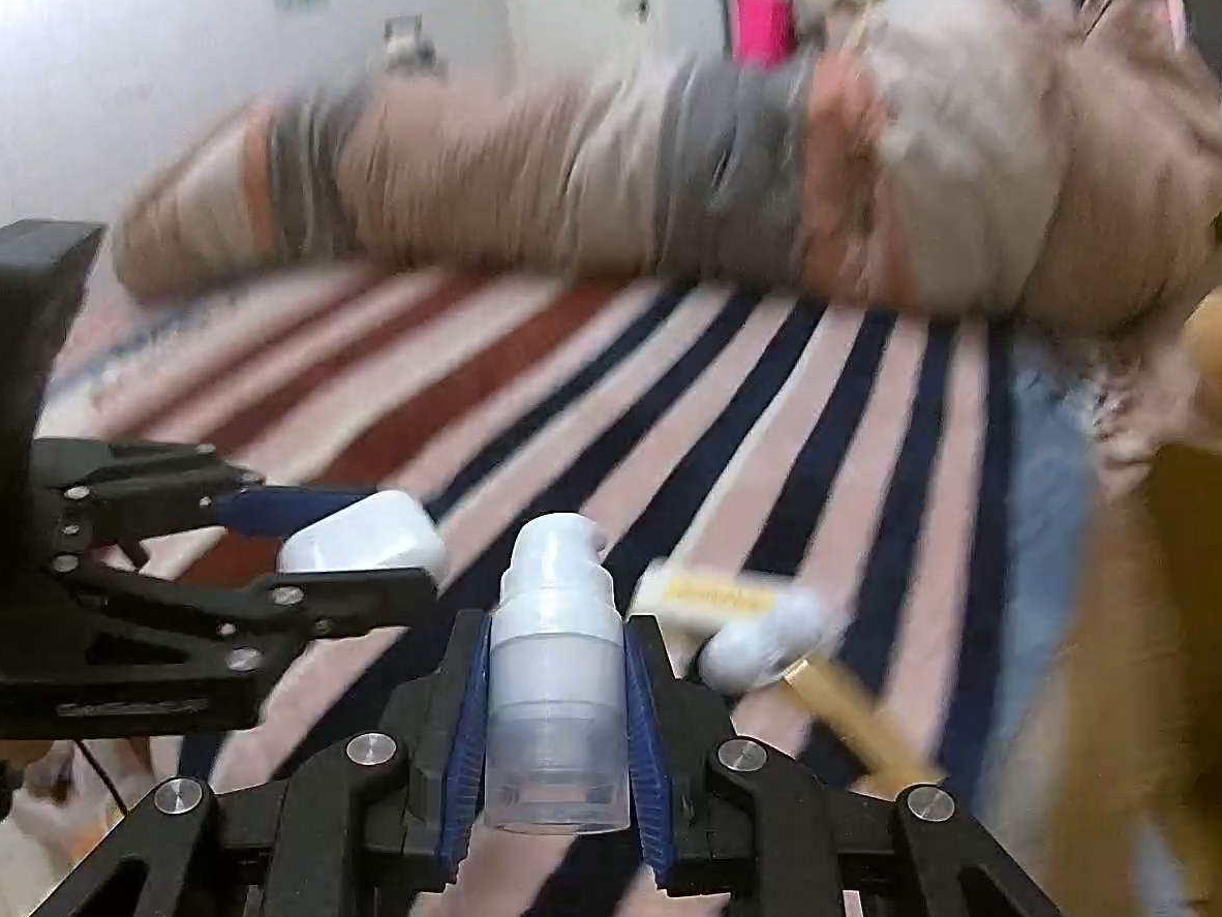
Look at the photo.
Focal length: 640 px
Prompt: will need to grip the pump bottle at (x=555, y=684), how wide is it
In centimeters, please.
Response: Approximately 2.5 centimeters.

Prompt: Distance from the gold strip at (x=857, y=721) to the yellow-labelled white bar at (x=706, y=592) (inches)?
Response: Around 4.1 inches, point to point.

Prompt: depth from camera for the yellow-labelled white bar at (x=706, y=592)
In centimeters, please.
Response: About 31.4 centimeters from the camera.

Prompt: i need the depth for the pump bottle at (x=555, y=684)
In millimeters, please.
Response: Somewhere near 105 millimeters.

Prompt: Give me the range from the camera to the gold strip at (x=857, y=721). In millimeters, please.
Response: 240 millimeters.

